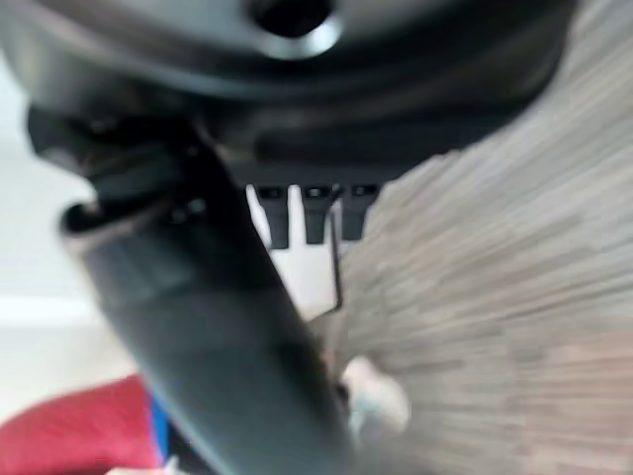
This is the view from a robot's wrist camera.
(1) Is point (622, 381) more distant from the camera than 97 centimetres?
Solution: Nope
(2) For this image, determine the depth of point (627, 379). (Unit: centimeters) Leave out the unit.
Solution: 58.4
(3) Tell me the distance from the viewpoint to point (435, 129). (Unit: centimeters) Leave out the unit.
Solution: 6.1
